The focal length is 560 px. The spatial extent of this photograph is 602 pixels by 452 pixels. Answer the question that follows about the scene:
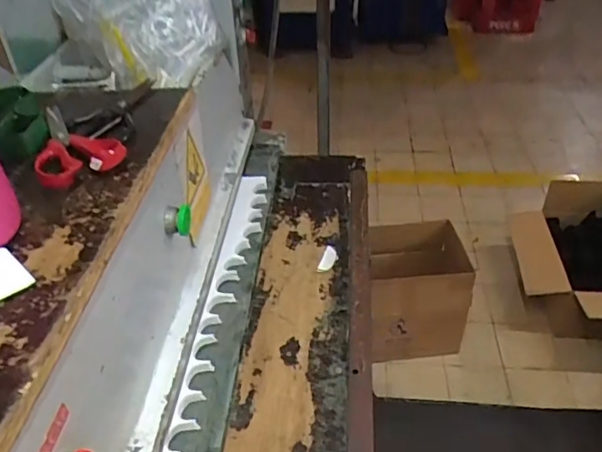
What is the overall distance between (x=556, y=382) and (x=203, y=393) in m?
1.46

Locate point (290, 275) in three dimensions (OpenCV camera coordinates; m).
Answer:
(-0.016, 0.077, 0.867)

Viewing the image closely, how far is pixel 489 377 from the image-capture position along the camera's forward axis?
6.006 feet

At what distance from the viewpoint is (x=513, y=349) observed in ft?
6.20

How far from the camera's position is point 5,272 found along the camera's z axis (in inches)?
19.28

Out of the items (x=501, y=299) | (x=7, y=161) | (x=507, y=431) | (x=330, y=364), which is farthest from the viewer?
(x=501, y=299)

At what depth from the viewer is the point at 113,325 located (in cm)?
55.4

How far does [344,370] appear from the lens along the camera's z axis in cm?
72.1

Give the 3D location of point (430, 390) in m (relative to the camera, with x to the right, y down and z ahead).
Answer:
(0.423, 0.538, 1.818)

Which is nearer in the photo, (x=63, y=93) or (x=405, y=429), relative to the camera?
(x=63, y=93)

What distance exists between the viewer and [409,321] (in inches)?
70.11

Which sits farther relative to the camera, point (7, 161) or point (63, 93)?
point (63, 93)

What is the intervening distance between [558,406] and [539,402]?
6.1cm

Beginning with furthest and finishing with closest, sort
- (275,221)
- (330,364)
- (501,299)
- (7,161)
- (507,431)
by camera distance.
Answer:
(501,299) → (507,431) → (275,221) → (330,364) → (7,161)

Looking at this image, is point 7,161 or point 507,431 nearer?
point 7,161

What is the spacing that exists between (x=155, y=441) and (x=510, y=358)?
5.057 ft

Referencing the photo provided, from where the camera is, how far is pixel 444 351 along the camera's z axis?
191.0 centimetres

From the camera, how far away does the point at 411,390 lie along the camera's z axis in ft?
5.94

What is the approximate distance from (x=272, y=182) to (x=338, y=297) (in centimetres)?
33.5

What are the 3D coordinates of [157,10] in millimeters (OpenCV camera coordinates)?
(-215, -323, 841)

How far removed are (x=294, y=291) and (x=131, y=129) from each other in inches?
13.17

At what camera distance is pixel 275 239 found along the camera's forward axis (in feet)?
3.08

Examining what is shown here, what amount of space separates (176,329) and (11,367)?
0.996 ft
